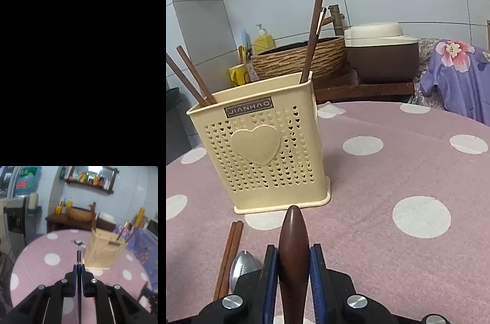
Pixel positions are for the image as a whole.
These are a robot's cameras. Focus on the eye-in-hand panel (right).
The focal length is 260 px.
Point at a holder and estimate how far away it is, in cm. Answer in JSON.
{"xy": [261, 158], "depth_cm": 29.4}
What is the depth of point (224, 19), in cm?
107.3
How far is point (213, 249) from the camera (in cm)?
30.5
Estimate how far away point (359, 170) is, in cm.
37.1
